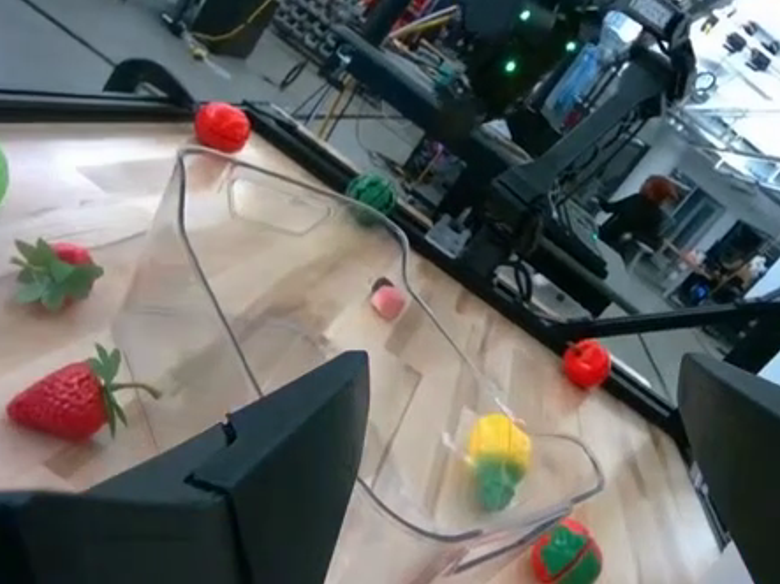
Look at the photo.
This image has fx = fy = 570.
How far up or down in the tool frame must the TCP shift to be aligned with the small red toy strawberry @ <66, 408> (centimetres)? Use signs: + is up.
-6.7

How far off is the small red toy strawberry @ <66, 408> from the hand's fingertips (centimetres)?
20.2

